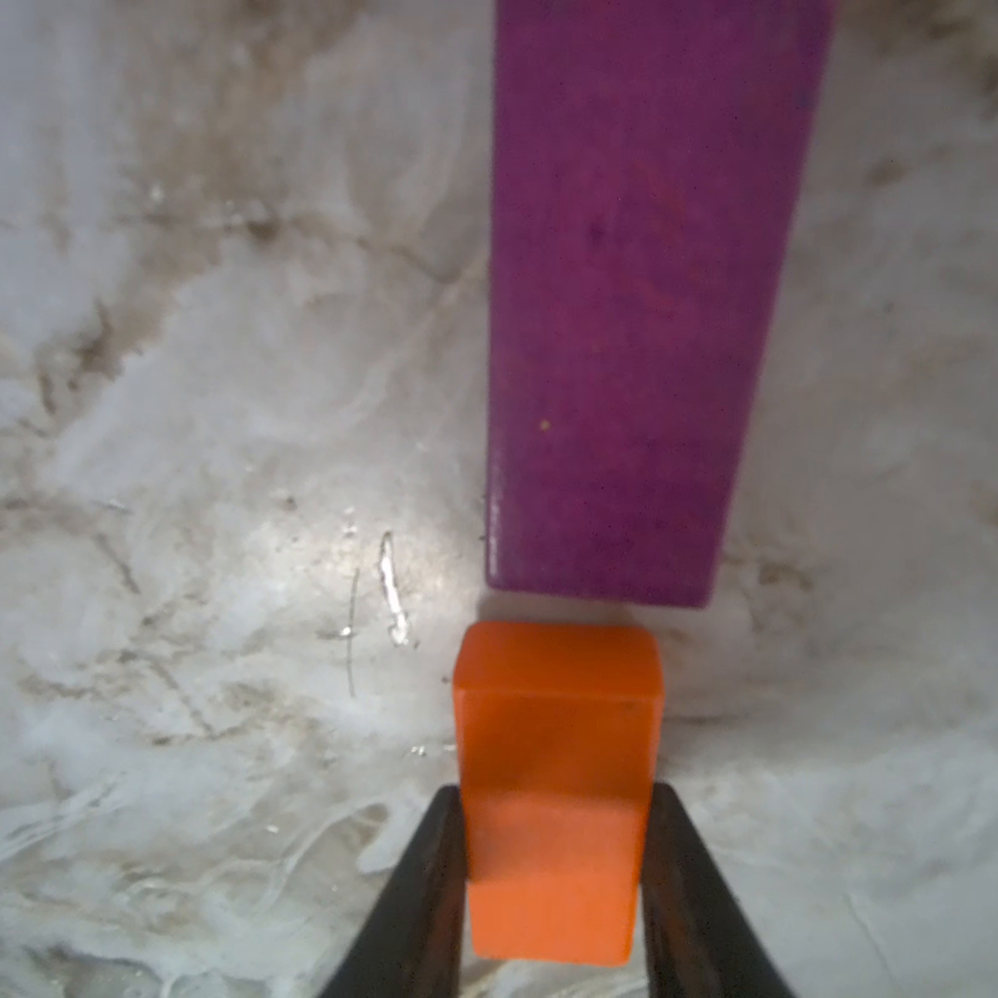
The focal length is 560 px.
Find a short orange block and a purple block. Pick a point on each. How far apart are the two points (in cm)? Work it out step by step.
Short orange block: at (559, 688), depth ~ 7.7 cm
Purple block: at (653, 98), depth ~ 4.9 cm
Difference in the image plane ~ 5.8 cm
Depth difference = 7.7 - 4.9 = 2.8 cm
Straight-line distance = sqrt(difference in the image plane**2 + depth difference**2) = sqrt(5.8**2 + 2.8**2) = 6.4 cm
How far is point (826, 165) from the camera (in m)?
0.06
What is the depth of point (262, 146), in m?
0.07
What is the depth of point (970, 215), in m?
0.06
